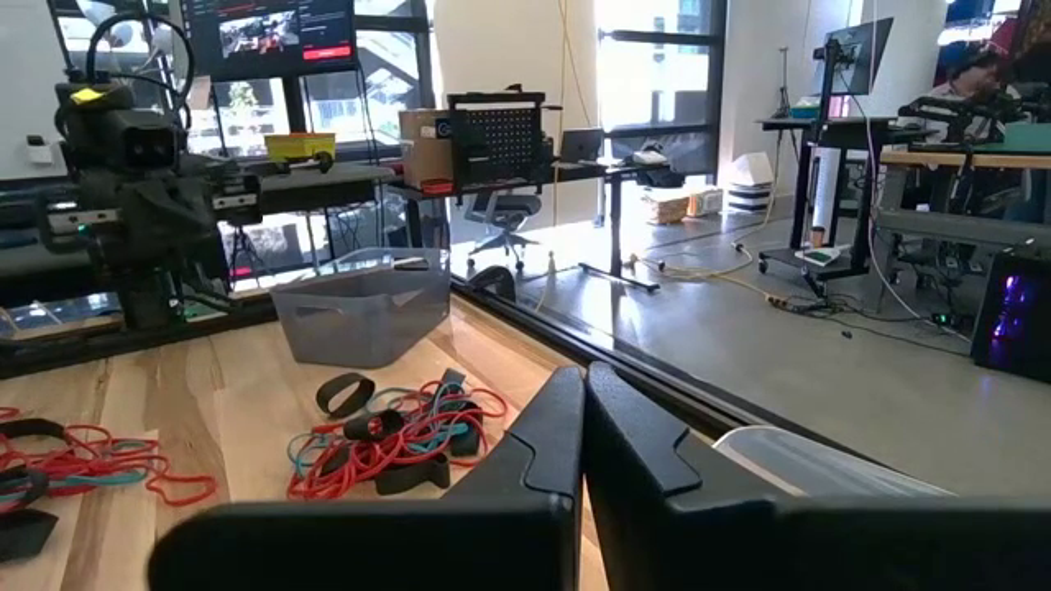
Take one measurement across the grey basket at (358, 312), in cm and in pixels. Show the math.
Real size ~ 19.2 cm
Edges: (276, 307), (447, 307)
Apparent size = 447 - 276 = 171 px
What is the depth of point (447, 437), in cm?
39.5
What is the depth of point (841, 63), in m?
3.234
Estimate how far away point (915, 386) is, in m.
2.138
